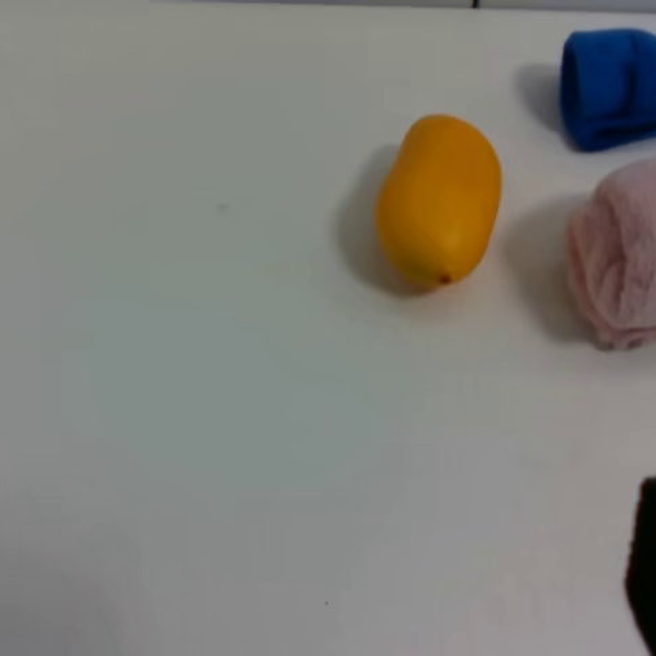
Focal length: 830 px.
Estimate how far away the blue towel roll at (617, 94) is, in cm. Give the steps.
True size ≈ 7.0 cm
Edges: (617, 30), (617, 145)
Apparent size = 145 − 30 = 115 px
Distance from the camera = focal length × true size ÷ apparent size = 830 × 7.0 ÷ 115 = 50.5 cm
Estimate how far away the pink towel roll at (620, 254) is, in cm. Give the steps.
True size ≈ 9.1 cm
Edges: (620, 170), (620, 347)
Apparent size = 347 − 170 = 177 px
Distance from the camera = focal length × true size ÷ apparent size = 830 × 9.1 ÷ 177 = 42.7 cm
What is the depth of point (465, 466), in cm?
40.1
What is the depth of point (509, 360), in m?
0.44
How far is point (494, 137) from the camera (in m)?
0.55
